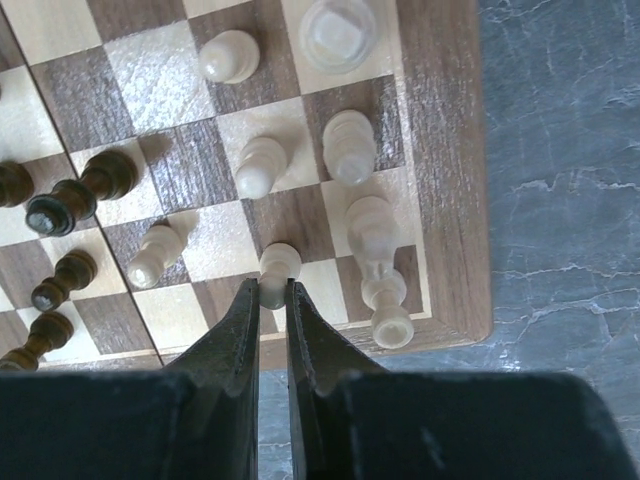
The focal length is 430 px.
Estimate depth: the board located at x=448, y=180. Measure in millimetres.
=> 153
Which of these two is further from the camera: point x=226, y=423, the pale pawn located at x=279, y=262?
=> pale pawn located at x=279, y=262
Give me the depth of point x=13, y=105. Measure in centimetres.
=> 14.2
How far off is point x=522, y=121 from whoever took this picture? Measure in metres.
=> 0.168
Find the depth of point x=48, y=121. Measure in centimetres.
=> 14.5
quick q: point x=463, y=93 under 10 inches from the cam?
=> yes
